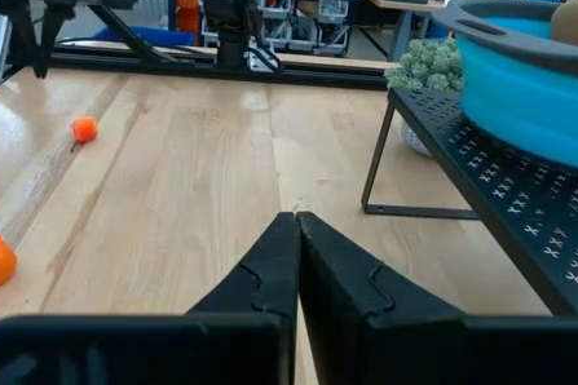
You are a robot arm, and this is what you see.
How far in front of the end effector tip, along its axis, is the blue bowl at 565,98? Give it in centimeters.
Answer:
12.8 cm
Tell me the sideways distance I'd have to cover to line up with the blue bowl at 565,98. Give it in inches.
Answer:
6.3 in to the right
